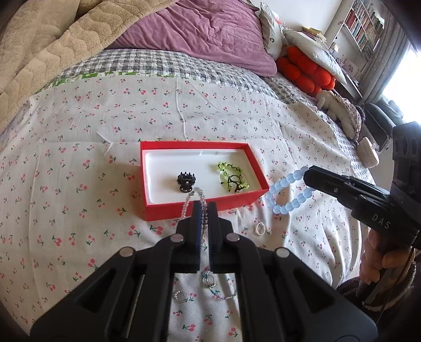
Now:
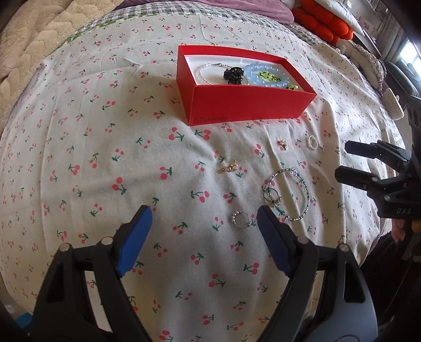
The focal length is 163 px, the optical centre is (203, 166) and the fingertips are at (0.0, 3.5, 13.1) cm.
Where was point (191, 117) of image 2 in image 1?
[146, 217]
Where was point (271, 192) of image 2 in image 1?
[208, 278]
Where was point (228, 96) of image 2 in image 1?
[175, 208]
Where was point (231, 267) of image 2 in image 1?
[173, 326]
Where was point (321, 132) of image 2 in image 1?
[272, 215]
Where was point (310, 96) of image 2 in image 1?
[261, 192]
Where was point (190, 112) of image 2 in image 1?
[145, 216]
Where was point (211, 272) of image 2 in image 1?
[158, 327]
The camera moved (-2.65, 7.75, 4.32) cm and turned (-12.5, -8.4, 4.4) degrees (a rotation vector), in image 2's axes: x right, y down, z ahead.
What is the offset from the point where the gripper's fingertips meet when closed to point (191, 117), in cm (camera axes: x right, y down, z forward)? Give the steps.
Match in image 1: (146, 217)
Lens distortion: too large to triangulate
Depth by eye ~ 16.4 cm
Right of the camera = (x - centre x) * depth / focal length = (191 - 203) * 16.4 / 163 = -1.2 cm
Down from the camera = (y - centre y) * depth / focal length = (117 - 166) * 16.4 / 163 = -4.9 cm
Offset = (right, down, depth) - fingertips = (-1.2, -4.9, 16.4) - (0.0, 3.5, 13.1) = (-1.2, -8.4, 3.3) cm
Between the fingers? no
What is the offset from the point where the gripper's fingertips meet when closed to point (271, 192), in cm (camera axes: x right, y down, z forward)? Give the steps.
Match in image 1: (208, 278)
Lens distortion: too large to triangulate
Depth by eye ~ 16.1 cm
Right of the camera ~ 7.3 cm
Down from the camera ~ 2.8 cm
Offset = (right, down, depth) - fingertips = (7.3, 2.8, 16.1) - (0.0, 3.5, 13.1) = (7.3, -0.7, 3.0) cm
Between the fingers? no
